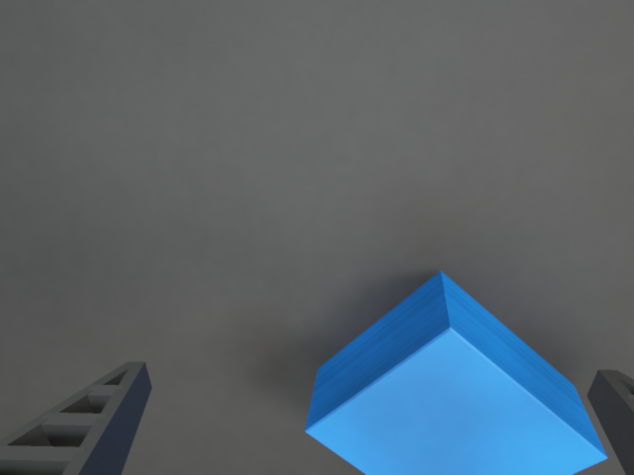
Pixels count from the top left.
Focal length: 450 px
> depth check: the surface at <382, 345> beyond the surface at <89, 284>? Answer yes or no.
no
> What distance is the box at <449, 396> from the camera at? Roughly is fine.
I'd say 8 inches.
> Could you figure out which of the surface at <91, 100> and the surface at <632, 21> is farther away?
It would be the surface at <91, 100>.
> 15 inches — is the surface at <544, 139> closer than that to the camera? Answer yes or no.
yes
